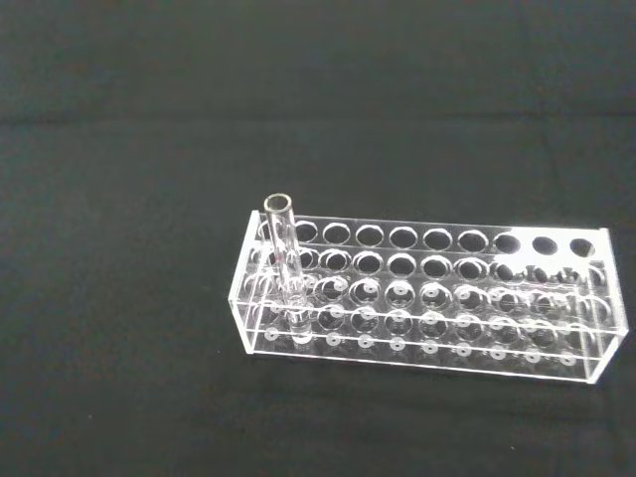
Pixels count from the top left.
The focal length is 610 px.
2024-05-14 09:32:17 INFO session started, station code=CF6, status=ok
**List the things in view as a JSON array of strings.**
["clear test tube", "clear plastic rack", "black cloth"]

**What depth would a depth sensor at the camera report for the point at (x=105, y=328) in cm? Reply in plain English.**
48.2 cm or so.

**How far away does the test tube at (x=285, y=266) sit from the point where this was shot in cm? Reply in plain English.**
The depth is 39.0 cm.

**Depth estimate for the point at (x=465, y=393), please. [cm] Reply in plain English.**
It's about 42.7 cm away.

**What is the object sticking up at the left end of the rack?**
A clear test tube

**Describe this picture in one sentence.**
A clear plastic rack with rows of round holes sits on a black cloth, with a single clear test tube standing near its left end.

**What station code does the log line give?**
The station code is CF6.

